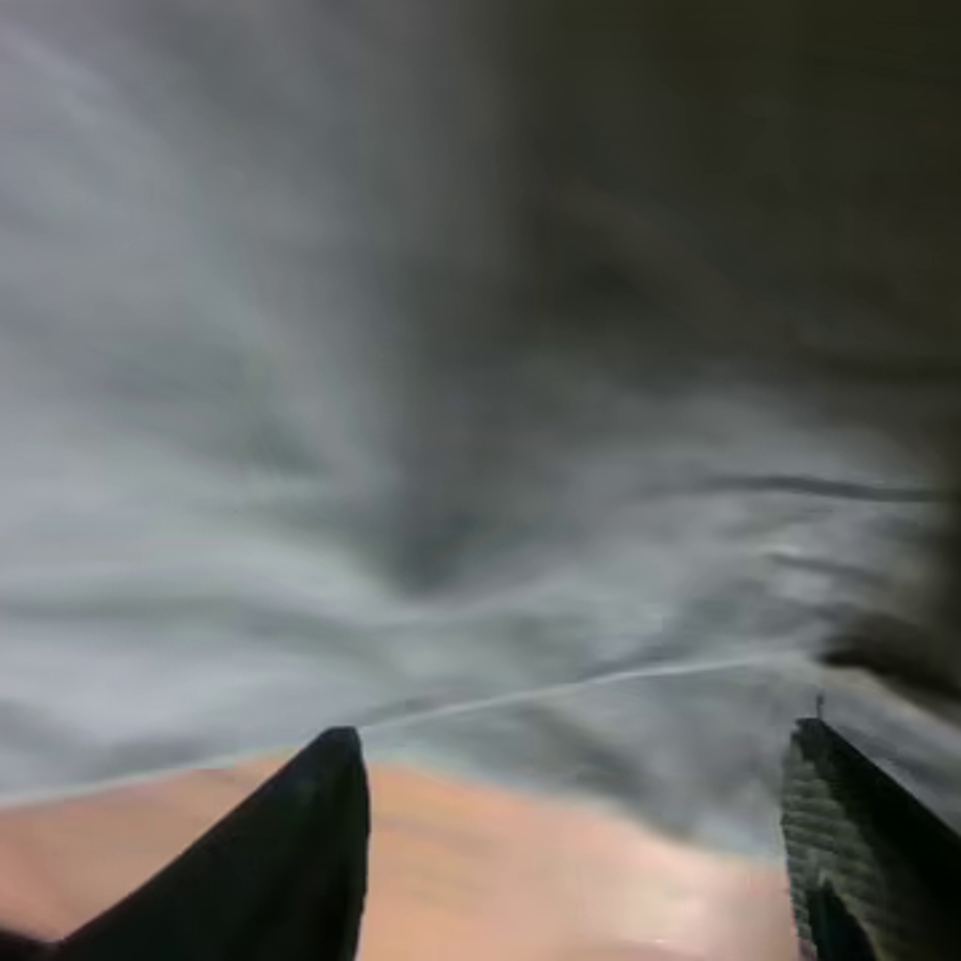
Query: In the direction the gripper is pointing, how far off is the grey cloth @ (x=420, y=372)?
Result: Approx. 0.041 meters
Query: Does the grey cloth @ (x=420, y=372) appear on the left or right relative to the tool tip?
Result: Left
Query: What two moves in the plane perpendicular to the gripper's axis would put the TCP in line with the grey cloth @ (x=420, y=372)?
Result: Left: 0.020 meters / up: 0.035 meters
